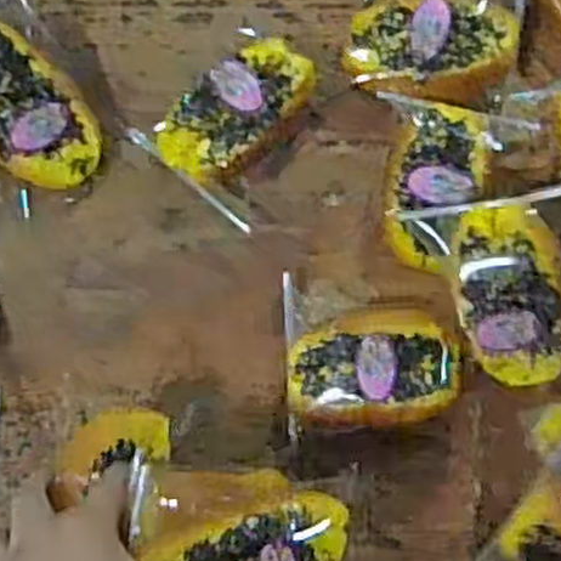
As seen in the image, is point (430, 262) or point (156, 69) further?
point (156, 69)

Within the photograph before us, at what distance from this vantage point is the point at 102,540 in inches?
19.52

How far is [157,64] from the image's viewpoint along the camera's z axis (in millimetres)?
673

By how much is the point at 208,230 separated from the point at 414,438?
0.677 feet

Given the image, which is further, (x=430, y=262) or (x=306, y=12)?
(x=306, y=12)

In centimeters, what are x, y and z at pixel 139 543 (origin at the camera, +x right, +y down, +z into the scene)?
(-7.4, 14.0, 49.5)

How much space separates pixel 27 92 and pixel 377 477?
35.2 centimetres

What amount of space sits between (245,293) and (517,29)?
0.26 metres

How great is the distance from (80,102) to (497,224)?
30.1 centimetres

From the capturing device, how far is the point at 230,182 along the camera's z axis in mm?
630

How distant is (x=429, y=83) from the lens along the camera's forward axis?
59.8 centimetres

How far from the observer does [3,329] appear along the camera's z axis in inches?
26.28

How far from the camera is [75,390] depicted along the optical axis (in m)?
0.66

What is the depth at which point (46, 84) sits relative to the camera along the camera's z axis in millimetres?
641

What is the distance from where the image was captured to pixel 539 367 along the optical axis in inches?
22.20

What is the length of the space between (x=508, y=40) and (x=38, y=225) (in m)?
0.35

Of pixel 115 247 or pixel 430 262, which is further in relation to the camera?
pixel 115 247

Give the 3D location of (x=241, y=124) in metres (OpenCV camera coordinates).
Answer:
(-0.026, -0.104, 0.616)

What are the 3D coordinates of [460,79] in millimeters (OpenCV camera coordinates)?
(118, -132, 594)

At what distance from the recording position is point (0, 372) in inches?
26.03

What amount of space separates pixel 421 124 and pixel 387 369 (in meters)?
0.16
